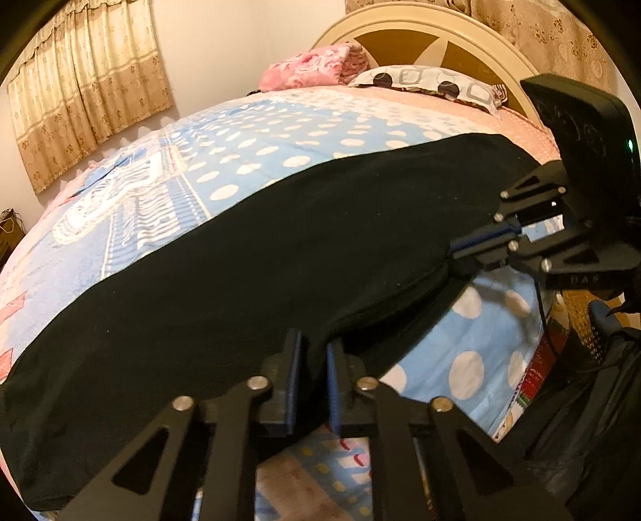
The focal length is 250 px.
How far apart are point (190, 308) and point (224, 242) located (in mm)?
54

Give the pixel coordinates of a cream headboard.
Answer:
[421,36]

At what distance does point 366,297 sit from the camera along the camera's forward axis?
0.433 feet

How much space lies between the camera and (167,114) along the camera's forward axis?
151.2cm

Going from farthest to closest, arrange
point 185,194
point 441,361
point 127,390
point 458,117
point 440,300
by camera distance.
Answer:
point 458,117 → point 185,194 → point 440,300 → point 441,361 → point 127,390

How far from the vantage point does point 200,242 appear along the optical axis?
0.528 ft

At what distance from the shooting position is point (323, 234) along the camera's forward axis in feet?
0.541

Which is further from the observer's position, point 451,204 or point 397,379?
point 451,204

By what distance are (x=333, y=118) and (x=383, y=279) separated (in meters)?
0.405

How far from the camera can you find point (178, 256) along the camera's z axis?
152mm

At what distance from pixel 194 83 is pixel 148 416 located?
242.6 cm

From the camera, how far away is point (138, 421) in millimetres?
85

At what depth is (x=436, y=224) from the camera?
169 millimetres

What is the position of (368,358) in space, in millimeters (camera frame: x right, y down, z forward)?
(29, 45, 123)

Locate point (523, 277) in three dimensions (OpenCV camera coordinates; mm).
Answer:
(184, 3, 156)

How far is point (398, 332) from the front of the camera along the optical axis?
5.20 inches

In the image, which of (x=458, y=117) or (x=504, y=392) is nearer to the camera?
(x=504, y=392)

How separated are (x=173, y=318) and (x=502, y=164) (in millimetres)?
402
